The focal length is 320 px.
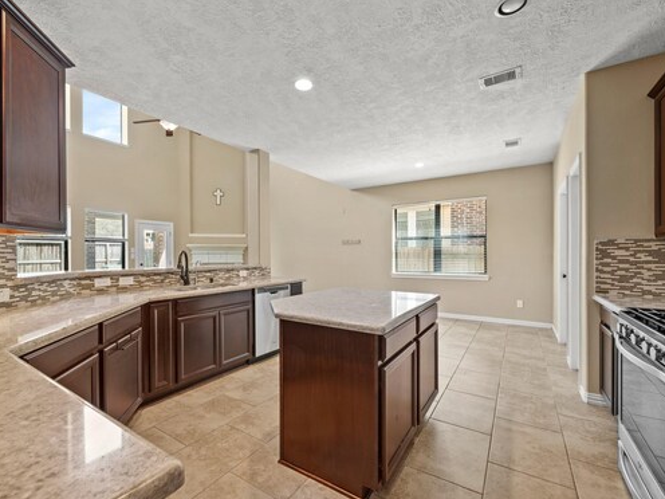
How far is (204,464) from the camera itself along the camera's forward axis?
5.90 feet

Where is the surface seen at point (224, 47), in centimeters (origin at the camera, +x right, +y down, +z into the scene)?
(-72, -133, 208)

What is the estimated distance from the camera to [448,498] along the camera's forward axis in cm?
162

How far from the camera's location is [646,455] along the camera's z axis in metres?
1.51

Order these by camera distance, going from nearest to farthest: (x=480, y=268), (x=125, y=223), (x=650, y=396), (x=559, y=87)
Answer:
(x=650, y=396), (x=559, y=87), (x=480, y=268), (x=125, y=223)

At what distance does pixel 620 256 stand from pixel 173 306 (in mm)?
3466

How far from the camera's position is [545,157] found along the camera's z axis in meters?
4.68

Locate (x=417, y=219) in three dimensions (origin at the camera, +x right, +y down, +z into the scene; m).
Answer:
(1.57, -0.57, 6.09)

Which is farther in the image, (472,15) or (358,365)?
(472,15)

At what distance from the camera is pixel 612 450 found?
79.8 inches

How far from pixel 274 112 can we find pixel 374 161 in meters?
2.04

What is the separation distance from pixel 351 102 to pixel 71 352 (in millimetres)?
2732

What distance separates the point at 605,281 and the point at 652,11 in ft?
5.65

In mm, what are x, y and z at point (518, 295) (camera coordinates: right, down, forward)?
(2864, 718, 5146)

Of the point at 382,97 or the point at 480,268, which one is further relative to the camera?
the point at 480,268

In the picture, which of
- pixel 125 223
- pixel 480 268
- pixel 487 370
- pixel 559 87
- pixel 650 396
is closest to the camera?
pixel 650 396

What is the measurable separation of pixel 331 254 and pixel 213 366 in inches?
168

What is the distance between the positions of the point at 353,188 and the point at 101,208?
507cm

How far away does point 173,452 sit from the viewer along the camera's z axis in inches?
73.7

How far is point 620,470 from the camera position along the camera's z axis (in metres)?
1.82

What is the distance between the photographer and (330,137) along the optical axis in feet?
12.4

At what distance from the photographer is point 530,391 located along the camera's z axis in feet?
9.34

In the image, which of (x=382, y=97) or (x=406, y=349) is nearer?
(x=406, y=349)
